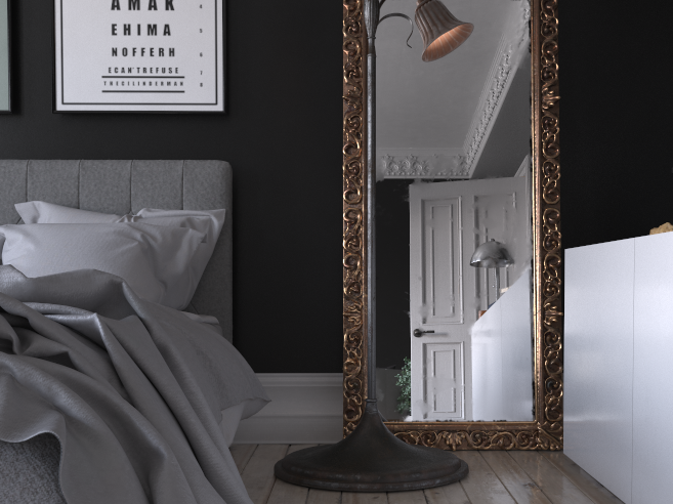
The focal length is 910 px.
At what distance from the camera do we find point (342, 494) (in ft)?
10.4

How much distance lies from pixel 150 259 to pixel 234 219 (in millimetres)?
654

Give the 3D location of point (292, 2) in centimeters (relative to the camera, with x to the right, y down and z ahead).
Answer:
(-20, -114, 429)

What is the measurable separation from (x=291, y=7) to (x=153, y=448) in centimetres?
304

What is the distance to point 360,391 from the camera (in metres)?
4.01

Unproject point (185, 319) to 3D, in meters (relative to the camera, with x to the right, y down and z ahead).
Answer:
(-0.53, 0.24, 3.20)

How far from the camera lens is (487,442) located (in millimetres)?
3962

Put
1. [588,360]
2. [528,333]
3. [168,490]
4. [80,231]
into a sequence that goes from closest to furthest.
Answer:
[168,490] → [588,360] → [80,231] → [528,333]

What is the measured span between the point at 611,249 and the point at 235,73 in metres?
2.04

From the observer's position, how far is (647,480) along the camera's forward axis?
259cm

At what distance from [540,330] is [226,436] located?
170 cm

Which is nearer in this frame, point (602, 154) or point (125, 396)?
point (125, 396)

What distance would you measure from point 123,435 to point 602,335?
1940 millimetres

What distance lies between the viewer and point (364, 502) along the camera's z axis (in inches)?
119

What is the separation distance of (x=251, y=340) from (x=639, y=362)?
2029 mm

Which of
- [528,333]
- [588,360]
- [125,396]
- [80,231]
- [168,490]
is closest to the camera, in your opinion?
[168,490]

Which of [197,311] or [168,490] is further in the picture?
[197,311]

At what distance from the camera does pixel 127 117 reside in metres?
4.28

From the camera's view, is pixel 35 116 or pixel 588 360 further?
pixel 35 116

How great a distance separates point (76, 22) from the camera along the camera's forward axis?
4.25m

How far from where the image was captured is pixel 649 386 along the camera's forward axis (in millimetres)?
2588

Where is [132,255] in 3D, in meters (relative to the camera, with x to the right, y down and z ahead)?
(-0.79, 0.02, 3.58)

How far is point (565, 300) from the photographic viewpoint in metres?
3.65
